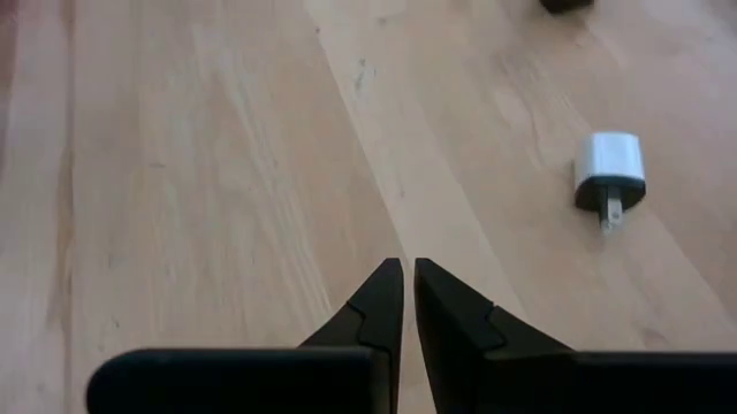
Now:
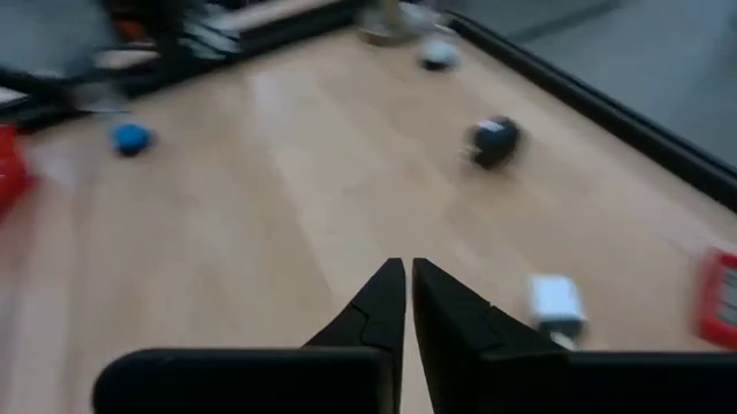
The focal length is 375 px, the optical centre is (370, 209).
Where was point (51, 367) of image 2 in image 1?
[49, 167]
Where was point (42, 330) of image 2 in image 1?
[36, 130]
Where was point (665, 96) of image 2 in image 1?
out of view
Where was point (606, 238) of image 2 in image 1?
[683, 108]
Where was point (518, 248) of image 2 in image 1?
[575, 107]
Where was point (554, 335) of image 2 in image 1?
[603, 196]
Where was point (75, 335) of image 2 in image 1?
[71, 139]
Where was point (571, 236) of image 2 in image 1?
[641, 101]
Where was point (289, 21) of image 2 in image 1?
out of view
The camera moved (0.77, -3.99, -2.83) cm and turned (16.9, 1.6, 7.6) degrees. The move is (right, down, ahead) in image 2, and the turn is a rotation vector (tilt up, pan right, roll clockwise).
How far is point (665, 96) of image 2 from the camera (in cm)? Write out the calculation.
Match in image 1: out of view, so can't triangulate
Estimated depth ≈ 162.8 cm
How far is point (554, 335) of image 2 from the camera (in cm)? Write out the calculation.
Match in image 1: (603, 196)
Lens distortion: small
Corrected for the turn = (603, 196) rotated by (-16.9, -1.6, -7.6) degrees = (597, 277)
Disparity in y = 277 − 335 = -58 px
Pixels from centre = 277 − 209 = 68 px
Depth = (focal length × move down − pixels from centre × move ahead) ÷ disparity = (375 × (-3.99) − 68 × (-2.83)) ÷ (-58) = (-1496.25 − (-192.44)) ÷ (-58) = -1303.81 ÷ (-58) = 22.5 cm
